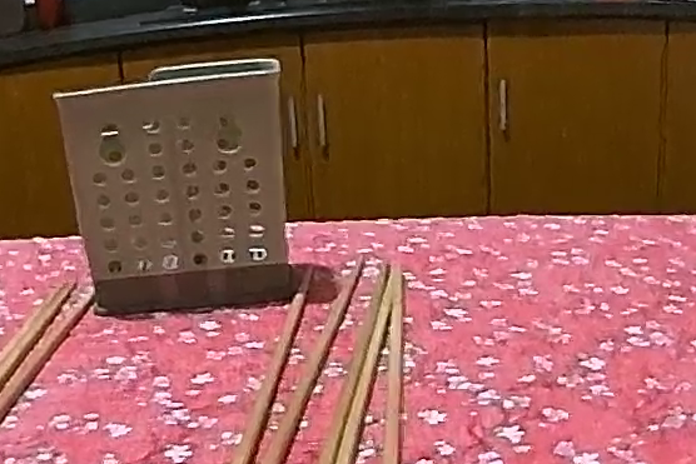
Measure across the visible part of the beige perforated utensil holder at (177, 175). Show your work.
Real size ≈ 12.5 cm
Edges: (76, 196), (283, 179)
Size in the image = √((283 - 76)² + (196 - 179)²) = 208 px
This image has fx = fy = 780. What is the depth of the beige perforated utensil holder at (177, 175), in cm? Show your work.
Distance = focal length · real size / size in the image = 780 · 12.5 / 208 = 46.9 cm
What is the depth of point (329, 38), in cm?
148.1
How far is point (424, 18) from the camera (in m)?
1.474
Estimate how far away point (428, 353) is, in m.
0.400
